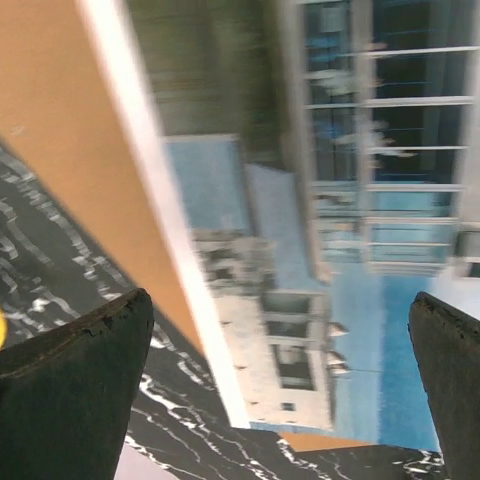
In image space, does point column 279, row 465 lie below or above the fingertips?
below

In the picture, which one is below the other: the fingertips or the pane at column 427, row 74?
the fingertips

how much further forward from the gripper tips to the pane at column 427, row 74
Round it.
6 centimeters

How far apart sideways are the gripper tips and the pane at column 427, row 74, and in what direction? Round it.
right 5 centimeters

